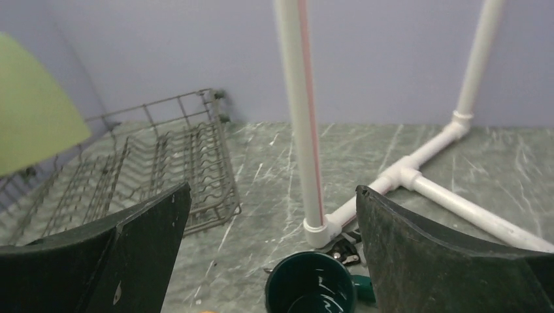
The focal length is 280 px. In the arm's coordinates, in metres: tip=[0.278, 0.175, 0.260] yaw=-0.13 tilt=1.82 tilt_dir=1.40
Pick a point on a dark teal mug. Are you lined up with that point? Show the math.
Dark teal mug: at (312, 286)
Going straight down, the gripper lands: below the image
Gap right in the image ≈ 0.002 m
Gap up in the image ≈ 0.070 m
Image right, in the arm's axes = (cos(yaw), sin(yaw)) = (cos(-0.13), sin(-0.13)) = (0.992, -0.130)
Image up, in the arm's axes = (-sin(yaw), cos(yaw)) = (0.130, 0.992)
Move = gap right × image right + gap up × image up = 0.002 × (0.992, -0.130) + 0.070 × (0.130, 0.992) = (0.011, 0.069) m
Goal = tip + move = (0.278, 0.175) + (0.011, 0.069) = (0.289, 0.244) m
Distance to move = √(0.011² + 0.069²) = 0.070 m
Lined up (within 0.02 m)? 0.070 ≥ 0.02, so no
